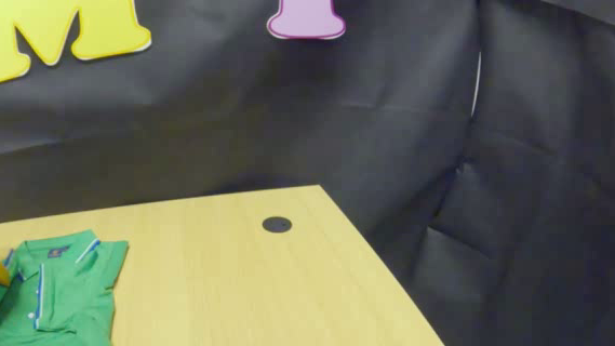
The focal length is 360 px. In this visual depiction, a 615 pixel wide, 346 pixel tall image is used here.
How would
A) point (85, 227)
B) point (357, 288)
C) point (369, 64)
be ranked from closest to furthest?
point (357, 288) < point (85, 227) < point (369, 64)

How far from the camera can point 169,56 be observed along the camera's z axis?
1.886 feet

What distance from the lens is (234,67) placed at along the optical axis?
62.5 centimetres

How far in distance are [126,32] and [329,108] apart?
16.88 inches

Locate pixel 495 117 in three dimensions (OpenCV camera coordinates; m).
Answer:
(0.462, -0.174, 0.755)

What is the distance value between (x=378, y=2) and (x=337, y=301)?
0.66 meters

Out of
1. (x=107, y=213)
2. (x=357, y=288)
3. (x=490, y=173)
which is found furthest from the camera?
(x=490, y=173)

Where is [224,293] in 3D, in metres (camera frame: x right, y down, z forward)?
(-0.110, 0.185, 0.437)

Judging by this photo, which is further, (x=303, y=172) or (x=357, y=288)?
(x=303, y=172)

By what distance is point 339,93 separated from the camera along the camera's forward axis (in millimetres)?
717

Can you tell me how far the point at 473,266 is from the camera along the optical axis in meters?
0.82

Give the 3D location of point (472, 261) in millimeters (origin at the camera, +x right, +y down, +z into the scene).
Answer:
(446, 229, 820)

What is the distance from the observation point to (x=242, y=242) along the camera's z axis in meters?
0.56

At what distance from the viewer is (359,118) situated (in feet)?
2.48

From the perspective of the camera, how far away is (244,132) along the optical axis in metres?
0.69

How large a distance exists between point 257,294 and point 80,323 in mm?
244

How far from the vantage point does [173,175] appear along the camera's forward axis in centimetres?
67.2

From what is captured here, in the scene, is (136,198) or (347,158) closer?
(136,198)

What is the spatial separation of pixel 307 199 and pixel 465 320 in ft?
1.95

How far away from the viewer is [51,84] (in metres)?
0.50

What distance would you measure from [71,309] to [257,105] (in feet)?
1.72

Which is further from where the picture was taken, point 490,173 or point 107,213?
point 490,173

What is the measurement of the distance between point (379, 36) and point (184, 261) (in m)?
0.64
